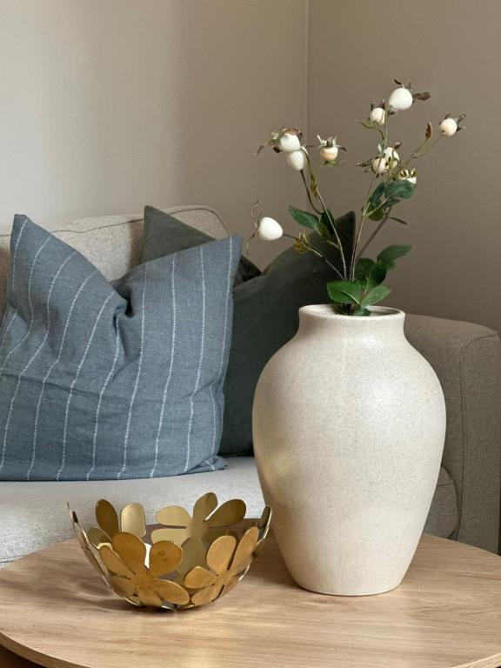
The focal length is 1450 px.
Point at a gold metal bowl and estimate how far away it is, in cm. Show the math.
Pixel: (173, 551)
Edges: (86, 554), (262, 544)
Apparent size = √((262 - 86)² + (554 - 544)²) = 176 px
Physical size ≈ 17.5 cm
Depth = focal length · physical size / apparent size = 1450 · 17.5 / 176 = 144.2 cm
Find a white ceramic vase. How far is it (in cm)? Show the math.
Pixel: (350, 449)
Edges: (347, 316), (347, 595)
Apparent size = 595 - 316 = 279 px
Physical size ≈ 28.2 cm
Depth = focal length · physical size / apparent size = 1450 · 28.2 / 279 = 146.6 cm
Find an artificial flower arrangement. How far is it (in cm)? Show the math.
Pixel: (375, 204)
Edges: (335, 309), (397, 81)
Apparent size = √((397 - 335)² + (309 - 81)²) = 236 px
Physical size ≈ 24.8 cm
Depth = focal length · physical size / apparent size = 1450 · 24.8 / 236 = 152.4 cm
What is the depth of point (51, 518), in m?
1.757
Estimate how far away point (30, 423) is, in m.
1.937
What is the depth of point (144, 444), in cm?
192.1
